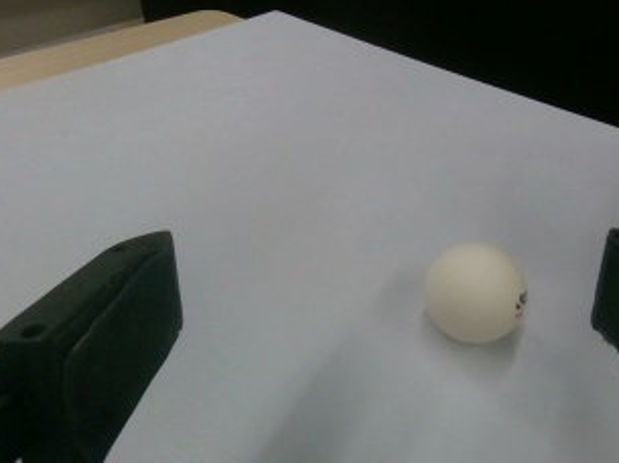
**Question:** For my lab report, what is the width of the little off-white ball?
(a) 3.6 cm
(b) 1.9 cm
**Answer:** a

